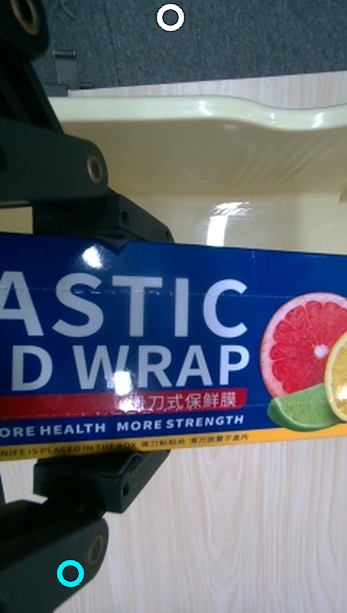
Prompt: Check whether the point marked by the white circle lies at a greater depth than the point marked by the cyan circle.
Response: yes

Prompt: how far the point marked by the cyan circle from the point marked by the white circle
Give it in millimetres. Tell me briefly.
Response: Estimated: 1097 mm.

